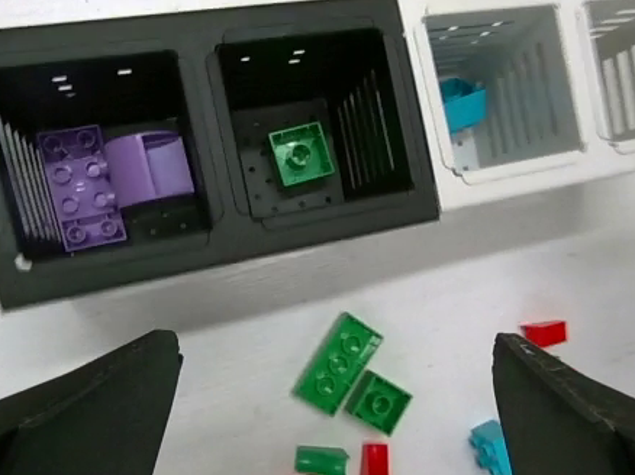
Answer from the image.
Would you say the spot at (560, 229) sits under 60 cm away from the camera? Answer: Yes
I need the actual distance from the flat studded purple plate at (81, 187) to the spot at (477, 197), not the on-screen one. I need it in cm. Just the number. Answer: 20.6
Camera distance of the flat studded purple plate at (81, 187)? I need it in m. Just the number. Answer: 0.312
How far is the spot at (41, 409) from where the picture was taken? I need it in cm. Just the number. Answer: 9.3
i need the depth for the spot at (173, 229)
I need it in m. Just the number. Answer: 0.337
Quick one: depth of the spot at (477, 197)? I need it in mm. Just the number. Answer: 270
